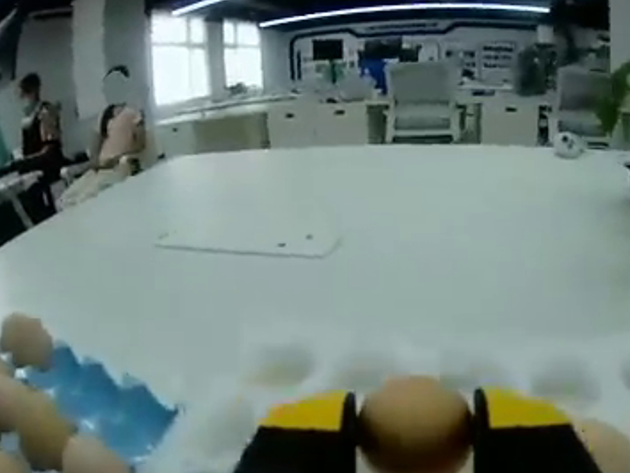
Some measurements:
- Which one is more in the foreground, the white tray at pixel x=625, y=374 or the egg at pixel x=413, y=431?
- the egg
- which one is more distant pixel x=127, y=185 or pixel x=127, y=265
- pixel x=127, y=185
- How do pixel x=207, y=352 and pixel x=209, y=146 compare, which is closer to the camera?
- pixel x=207, y=352
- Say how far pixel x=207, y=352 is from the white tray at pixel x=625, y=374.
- 277mm
